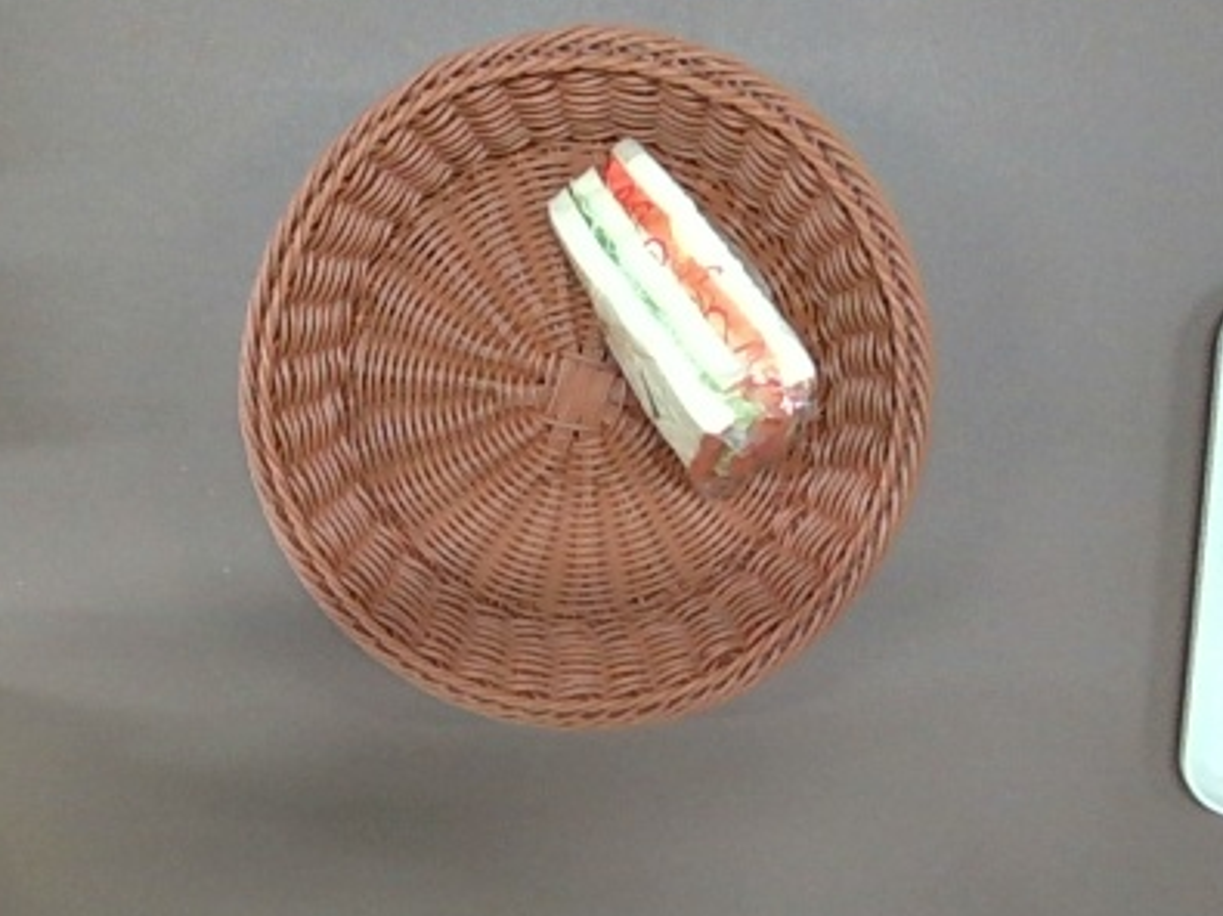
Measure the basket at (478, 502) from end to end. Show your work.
True size ≈ 29.1 cm
Edge pixels: (586, 29), (586, 725)
Size in pixels = 725 − 29 = 696 px
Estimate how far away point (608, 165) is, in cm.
50.6
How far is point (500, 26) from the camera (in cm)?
52.5
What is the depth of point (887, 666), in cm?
59.1
